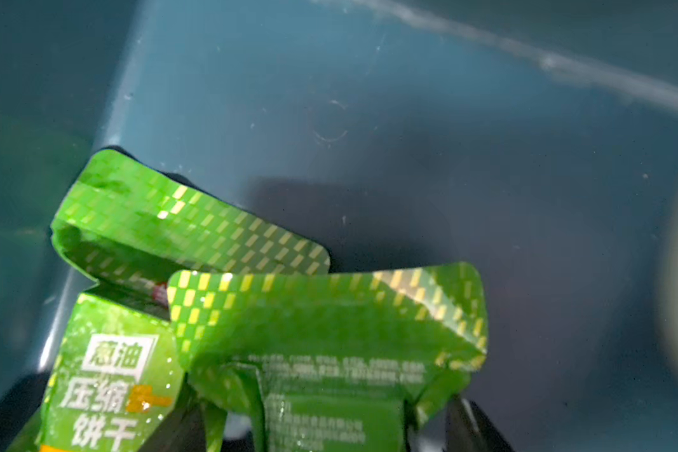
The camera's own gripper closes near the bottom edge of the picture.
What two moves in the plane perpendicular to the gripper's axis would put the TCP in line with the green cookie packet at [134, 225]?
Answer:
Left: 4.8 cm / up: 3.3 cm.
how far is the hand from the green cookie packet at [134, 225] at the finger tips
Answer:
6.7 cm.
